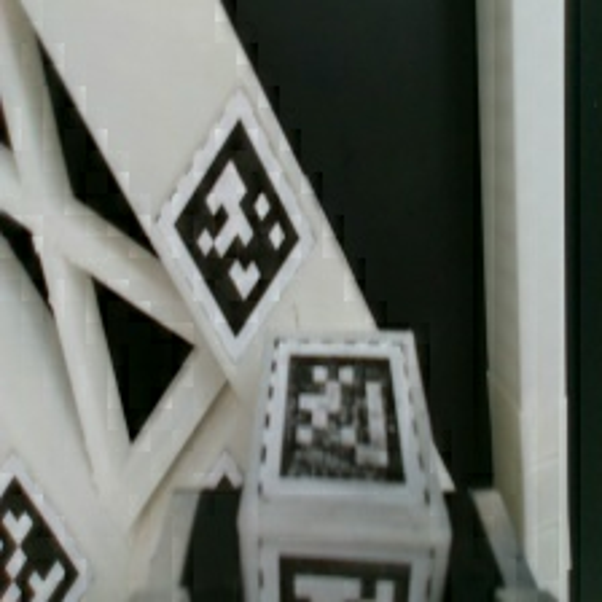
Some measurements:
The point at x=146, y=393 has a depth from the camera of 7.3 inches.
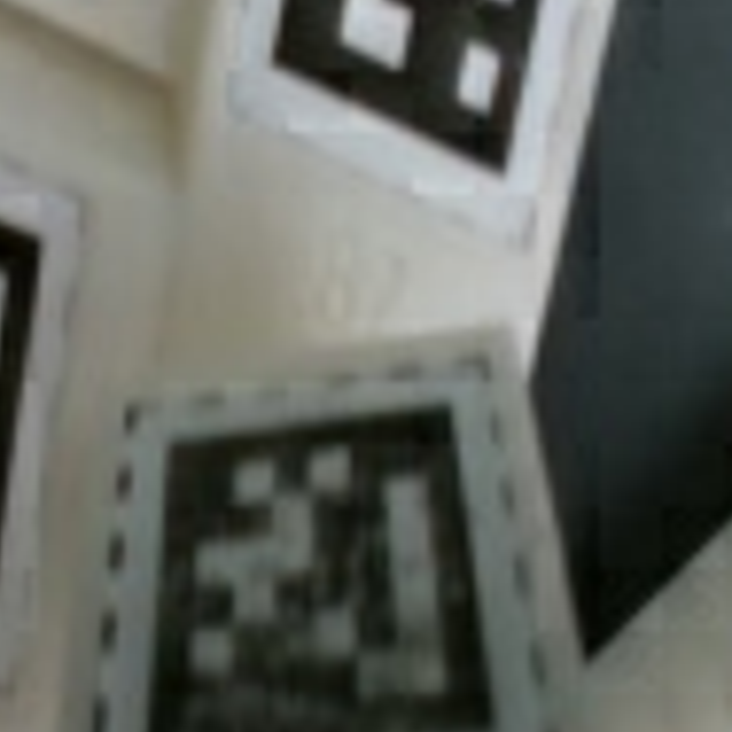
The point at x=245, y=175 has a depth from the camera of 4.0 inches.
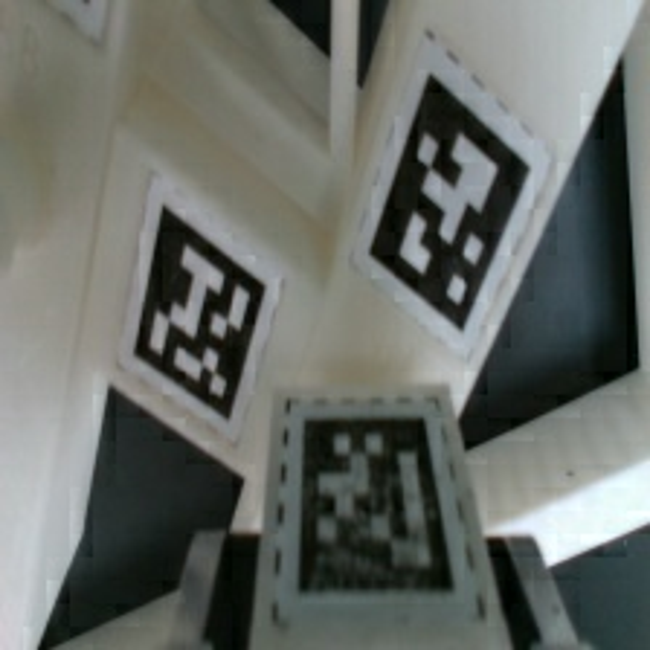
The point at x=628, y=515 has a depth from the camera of 7.2 inches.
